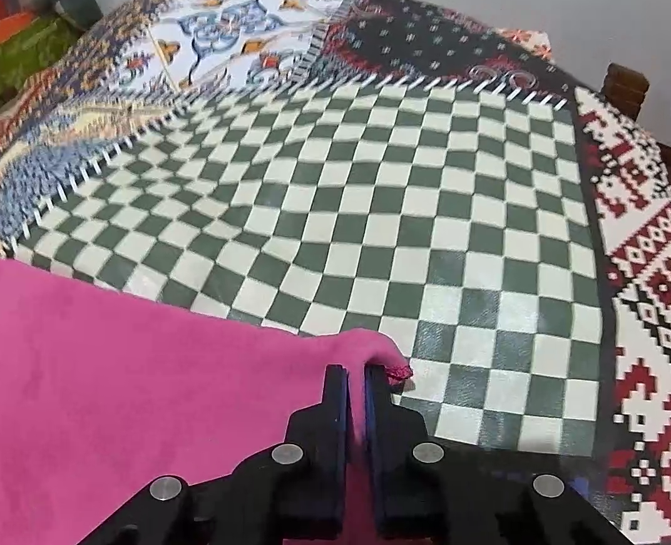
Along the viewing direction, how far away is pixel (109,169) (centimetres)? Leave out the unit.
19.5
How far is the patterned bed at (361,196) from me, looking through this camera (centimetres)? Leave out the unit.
17.7
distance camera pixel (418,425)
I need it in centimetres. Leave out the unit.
8.3
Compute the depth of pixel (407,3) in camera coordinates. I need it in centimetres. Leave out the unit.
29.8
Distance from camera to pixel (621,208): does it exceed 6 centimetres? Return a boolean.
True
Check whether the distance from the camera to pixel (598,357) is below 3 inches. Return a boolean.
False
